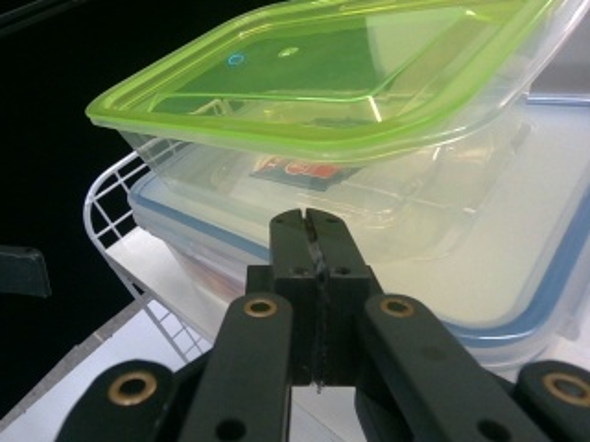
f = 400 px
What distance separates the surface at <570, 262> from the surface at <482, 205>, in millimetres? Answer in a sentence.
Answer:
The vector from the surface at <570, 262> to the surface at <482, 205> has a length of 31 mm.
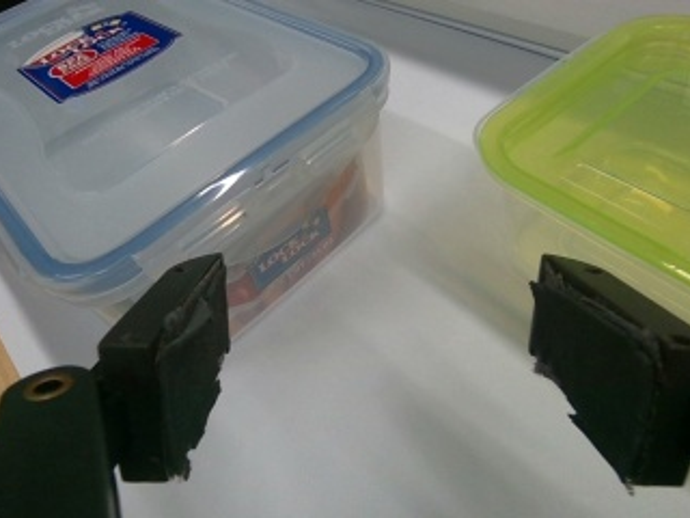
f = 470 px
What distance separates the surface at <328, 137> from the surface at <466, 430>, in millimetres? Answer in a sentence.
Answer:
The vector from the surface at <328, 137> to the surface at <466, 430> has a length of 98 mm.
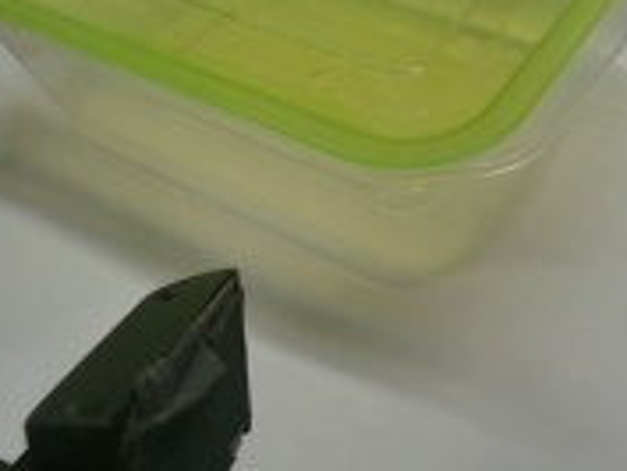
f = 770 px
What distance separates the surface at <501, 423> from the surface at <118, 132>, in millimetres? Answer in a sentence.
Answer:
The vector from the surface at <501, 423> to the surface at <118, 132> has a length of 131 mm.
